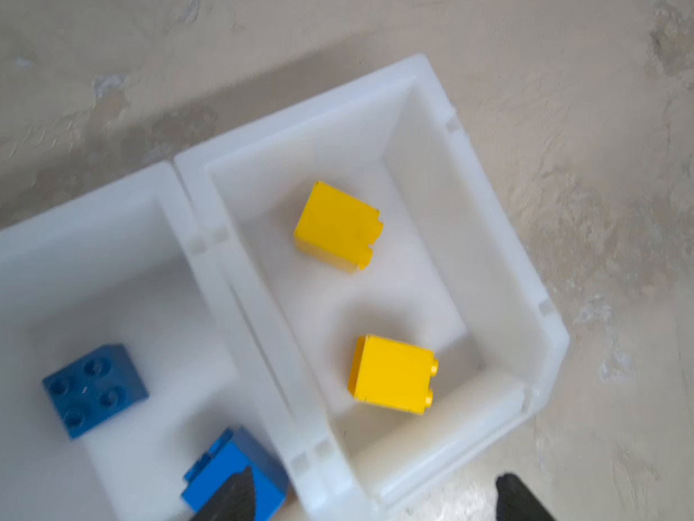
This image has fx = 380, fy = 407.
Query: Which of the blue brick at pixel (x=95, y=387) or the yellow brick at pixel (x=341, y=226) survives longer if the picture is cropped downward from its top?
Result: The blue brick
Query: Suppose the blue brick at pixel (x=95, y=387) is centered in the frame; which way should the camera turn to center the yellow brick at pixel (x=341, y=226) instead, left or right?
Result: Right
Query: In normalised coordinates running from -1 at the right edge to +1 at the left edge, is the blue brick at pixel (x=95, y=387)'s horizontal coordinate negative or positive?
Result: Positive
